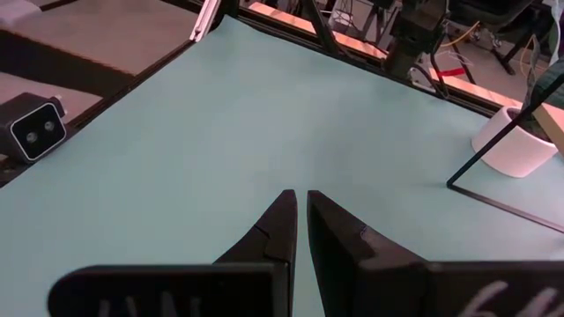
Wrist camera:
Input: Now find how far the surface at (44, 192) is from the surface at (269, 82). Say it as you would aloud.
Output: Thirteen inches.
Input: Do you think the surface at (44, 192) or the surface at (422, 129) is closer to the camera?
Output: The surface at (44, 192).
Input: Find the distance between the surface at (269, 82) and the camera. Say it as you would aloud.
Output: Eighteen inches.
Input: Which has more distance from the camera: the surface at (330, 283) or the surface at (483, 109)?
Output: The surface at (483, 109).
